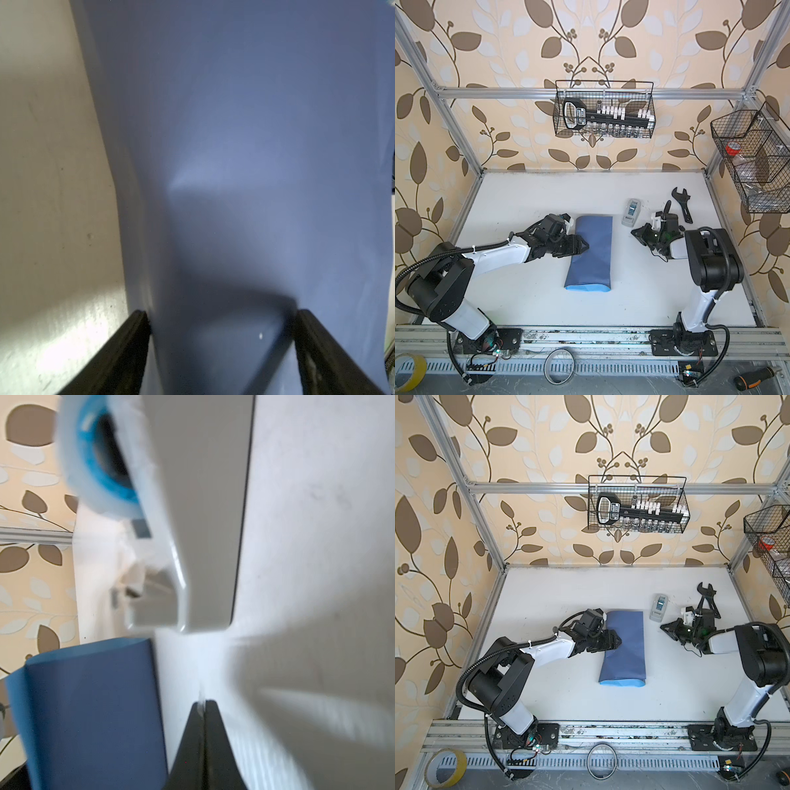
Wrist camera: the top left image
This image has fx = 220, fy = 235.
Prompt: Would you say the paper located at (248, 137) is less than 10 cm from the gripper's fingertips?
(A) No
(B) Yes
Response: (B)

